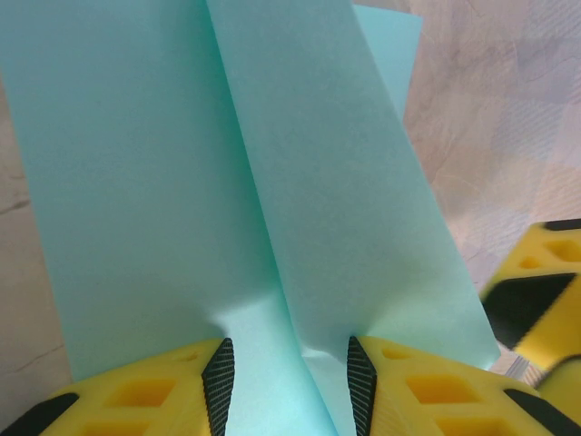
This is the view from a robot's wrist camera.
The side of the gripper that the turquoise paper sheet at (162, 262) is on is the left.
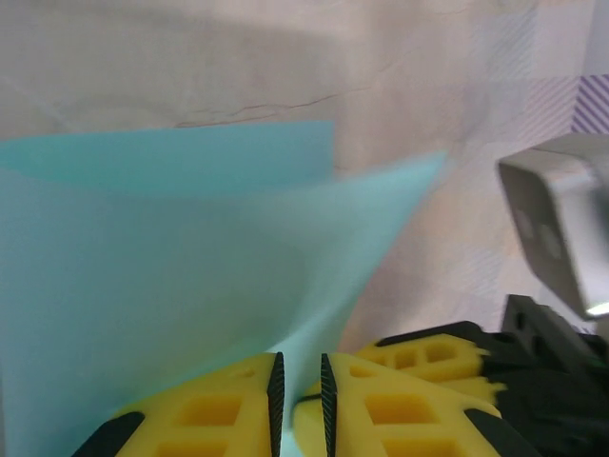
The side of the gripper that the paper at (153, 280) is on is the left.
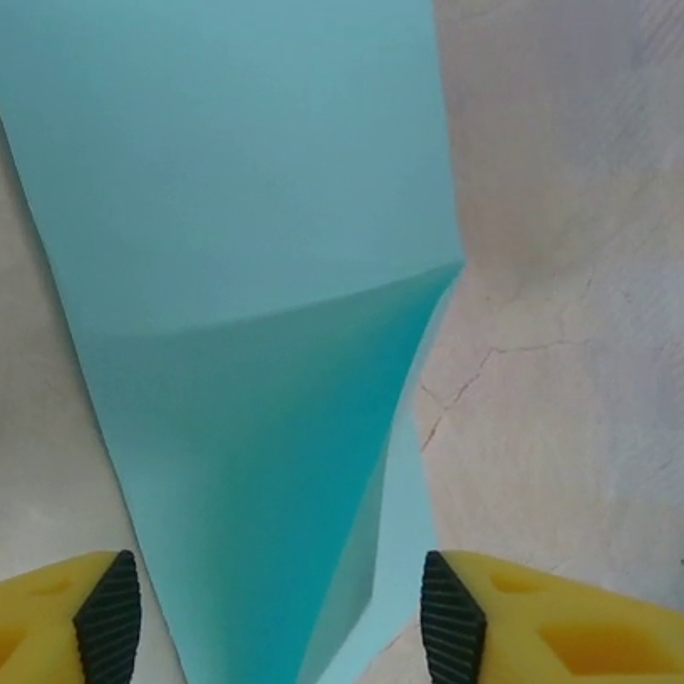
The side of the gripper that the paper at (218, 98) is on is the left.
